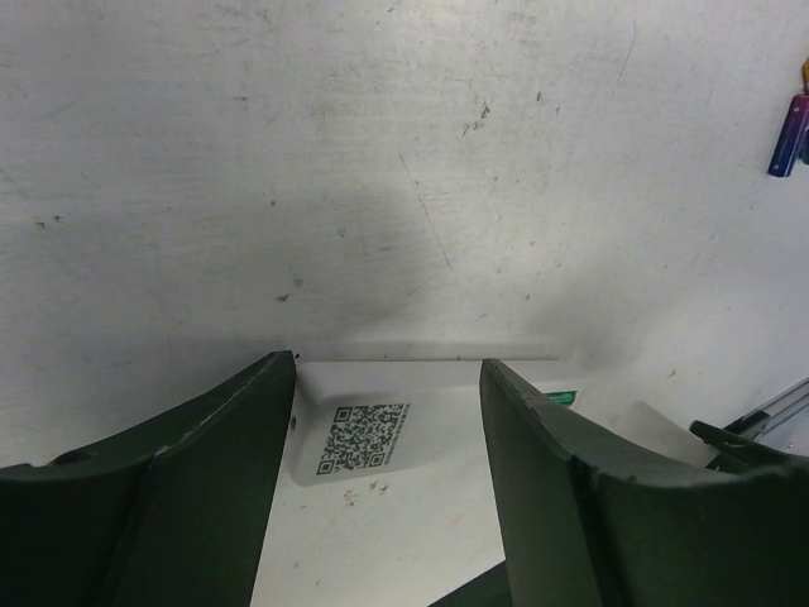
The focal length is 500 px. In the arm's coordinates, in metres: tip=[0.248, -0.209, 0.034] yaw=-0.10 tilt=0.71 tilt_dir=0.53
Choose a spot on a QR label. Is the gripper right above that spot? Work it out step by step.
QR label: pixel (363, 435)
Where the gripper would land: (350, 334)
Gap right in the picture ≈ -0.007 m, after correcting for the viewing angle (in raw pixels, the point is right of the landing spot)
Gap up in the picture ≈ -0.026 m
Picture right, in the arm's axes = (cos(yaw), sin(yaw)) = (cos(-0.10), sin(-0.10)) = (0.995, -0.100)
Picture up, in the arm's axes = (-sin(yaw), cos(yaw)) = (0.100, 0.995)
Move = gap right * picture right + gap up * picture up = -0.007 * (0.995, -0.100) + (-0.026) * (0.100, 0.995) = (-0.010, -0.025) m
Goal = tip + move = (0.248, -0.209) + (-0.010, -0.025) = (0.238, -0.234) m
Distance to move = sqrt((-0.010)^2 + (-0.025)^2) = 0.027 m
Lined up (within 0.02 m)? 0.027 >= 0.02, so no
